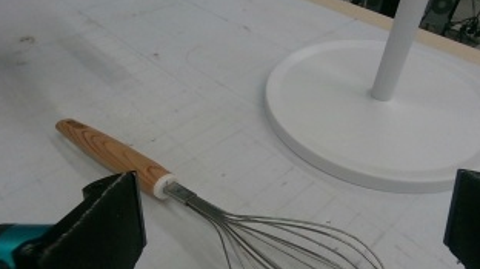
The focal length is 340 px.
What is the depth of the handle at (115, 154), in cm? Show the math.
Actual size ≈ 1.9 cm
Edges: (108, 166), (122, 143)
Size in the image = sqrt((122 - 108)^2 + (166 - 143)^2) = 27 px
Distance = focal length * actual size / size in the image = 340 * 1.9 / 27 = 23.9 cm
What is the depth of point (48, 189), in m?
0.230
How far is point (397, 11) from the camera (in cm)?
24.7
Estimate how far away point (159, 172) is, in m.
0.212
